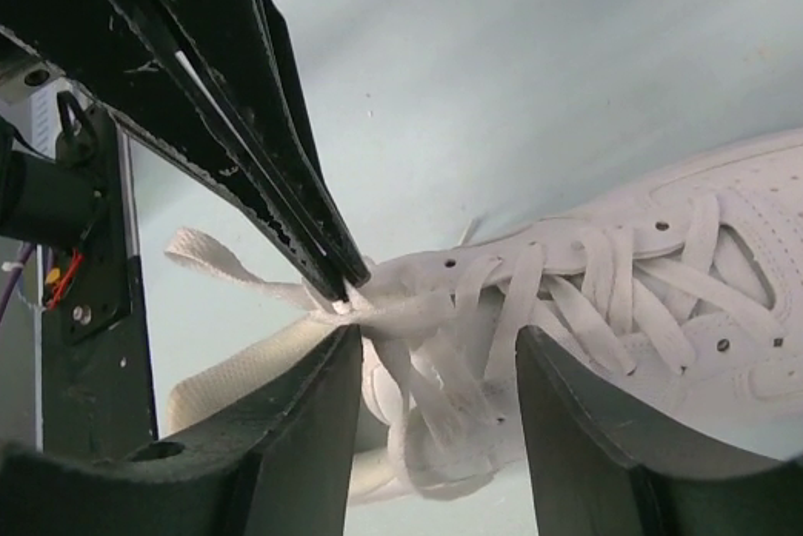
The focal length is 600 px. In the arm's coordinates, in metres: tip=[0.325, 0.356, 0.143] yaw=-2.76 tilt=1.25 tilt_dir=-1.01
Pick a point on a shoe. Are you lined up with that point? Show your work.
Shoe: at (745, 284)
Where the gripper would land if lowered vertically: (468, 347)
Offset right in the picture ~ 0.069 m
Offset up in the picture ~ 0.016 m
Picture right, in the arm's axes = (cos(yaw), sin(yaw)) = (cos(-2.76), sin(-2.76)) = (-0.928, -0.372)
Picture up, in the arm's axes = (-sin(yaw), cos(yaw)) = (0.372, -0.928)
Move = offset right * picture right + offset up * picture up = 0.069 * (-0.928, -0.372) + 0.016 * (0.372, -0.928) = (-0.058, -0.041) m
Goal = tip + move = (0.325, 0.356) + (-0.058, -0.041) = (0.267, 0.315) m
Length of the move = sqrt((-0.058)**2 + (-0.041)**2) = 0.071 m
Lined up (within 0.02 m)? 0.071 >= 0.02, so no
